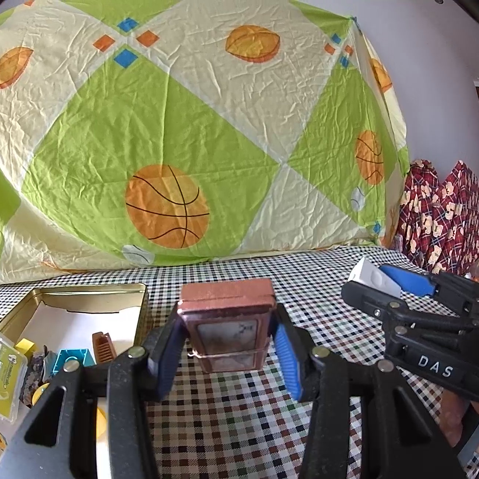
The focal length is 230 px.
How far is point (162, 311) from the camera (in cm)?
31.0
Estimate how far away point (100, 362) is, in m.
0.18
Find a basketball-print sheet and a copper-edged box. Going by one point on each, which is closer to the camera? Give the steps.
Basketball-print sheet: at (123, 133), depth ≈ 32.5 cm
Copper-edged box: at (225, 316), depth ≈ 9.2 cm
Compare the depths: 9.2 < 32.5
Closer to the camera: copper-edged box
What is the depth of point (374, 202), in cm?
53.9
